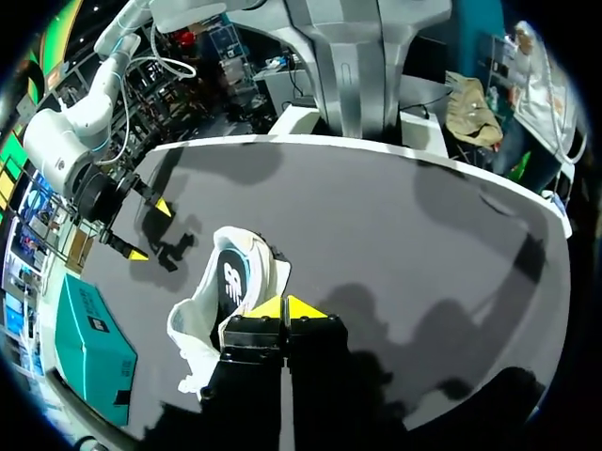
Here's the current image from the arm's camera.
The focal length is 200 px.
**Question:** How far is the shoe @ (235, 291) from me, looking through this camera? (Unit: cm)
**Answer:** 23.3 cm.

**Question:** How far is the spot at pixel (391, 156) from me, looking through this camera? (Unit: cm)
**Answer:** 37.1 cm.

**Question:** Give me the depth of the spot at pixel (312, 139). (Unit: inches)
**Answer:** 17.8 in.

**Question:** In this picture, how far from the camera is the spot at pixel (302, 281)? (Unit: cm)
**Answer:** 28.9 cm.

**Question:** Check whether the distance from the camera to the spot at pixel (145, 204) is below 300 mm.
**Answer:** No.

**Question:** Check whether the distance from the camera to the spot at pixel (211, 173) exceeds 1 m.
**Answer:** No.

